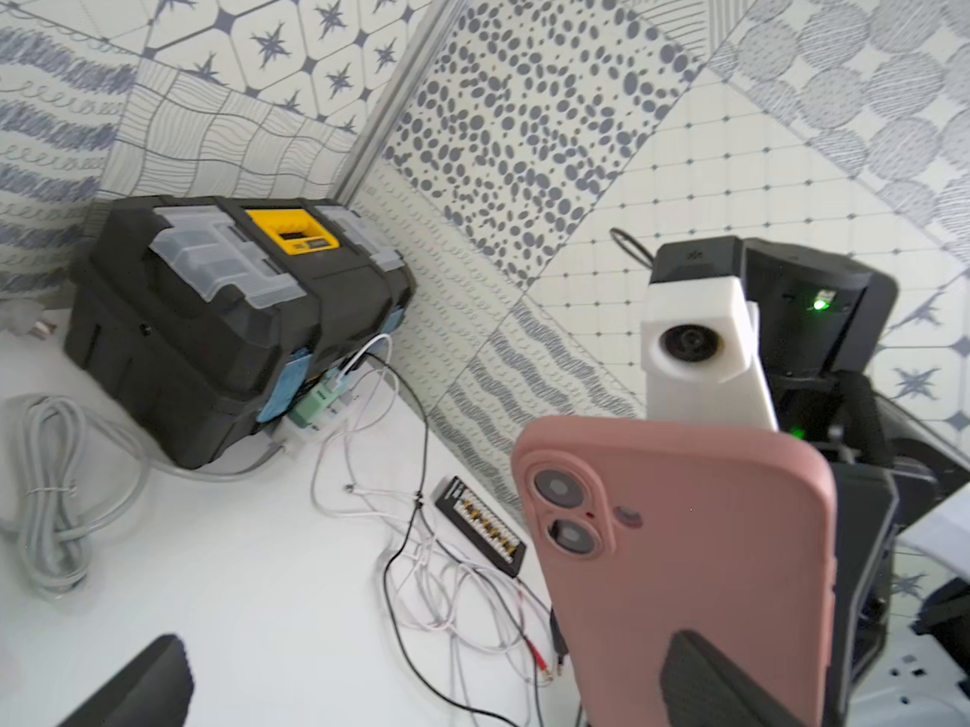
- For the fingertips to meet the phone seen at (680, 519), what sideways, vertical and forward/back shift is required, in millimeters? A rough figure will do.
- right by 63 mm, up by 1 mm and forward by 35 mm
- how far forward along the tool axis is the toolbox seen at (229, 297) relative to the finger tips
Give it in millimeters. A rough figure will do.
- 353 mm
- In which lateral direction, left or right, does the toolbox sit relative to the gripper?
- left
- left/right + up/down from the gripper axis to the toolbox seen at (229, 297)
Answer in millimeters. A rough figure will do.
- left by 170 mm and down by 52 mm
